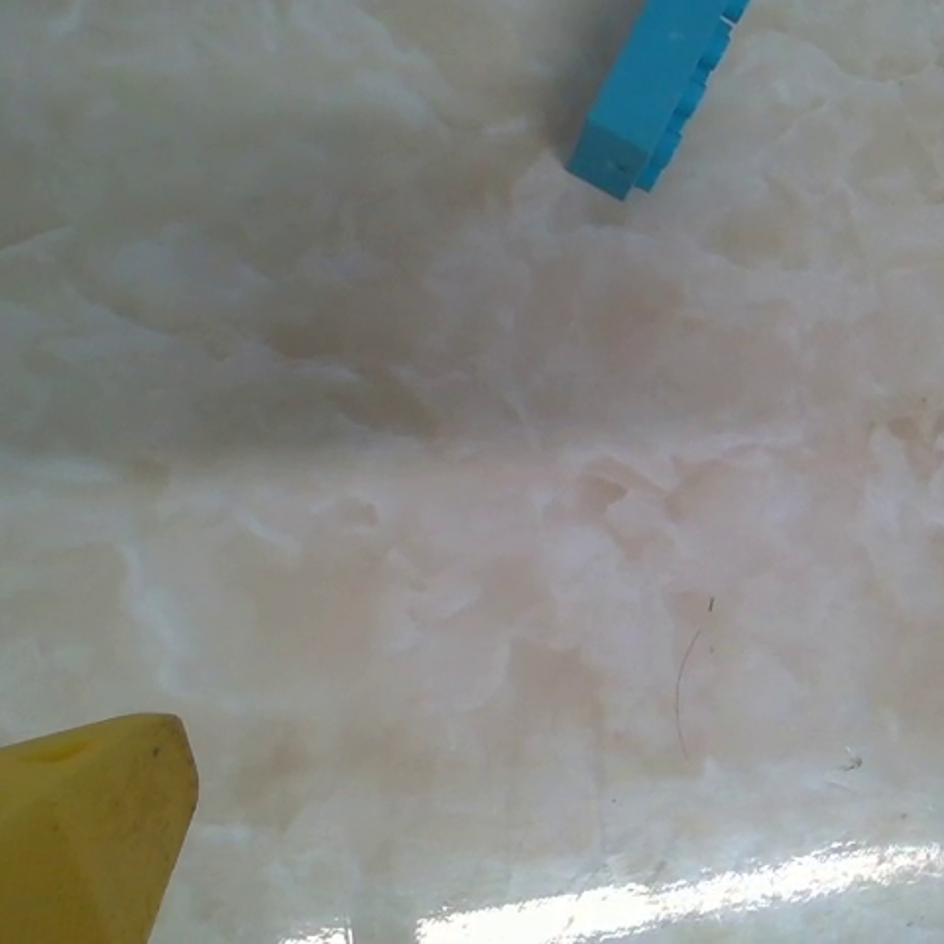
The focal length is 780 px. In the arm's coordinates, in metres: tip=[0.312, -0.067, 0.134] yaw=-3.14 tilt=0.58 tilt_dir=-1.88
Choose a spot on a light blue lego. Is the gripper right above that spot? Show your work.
Light blue lego: at (646, 107)
Going straight down, the gripper lands at: (491, 645)
Gap right in the picture ≈ 0.034 m
Gap up in the picture ≈ 0.138 m
Picture right, in the arm's axes = (cos(yaw), sin(yaw)) = (cos(-3.14), sin(-3.14)) = (-1.000, -0.002)
Picture up, in the arm's axes = (-sin(yaw), cos(yaw)) = (0.002, -1.000)
Move = gap right * picture right + gap up * picture up = 0.034 * (-1.000, -0.002) + 0.138 * (0.002, -1.000) = (-0.034, -0.138) m
Target = tip + move = (0.312, -0.067) + (-0.034, -0.138) = (0.278, -0.205) m
Length of the move = sqrt((-0.034)^2 + (-0.138)^2) = 0.142 m
Lined up (within 0.02 m)? 0.142 >= 0.02, so no
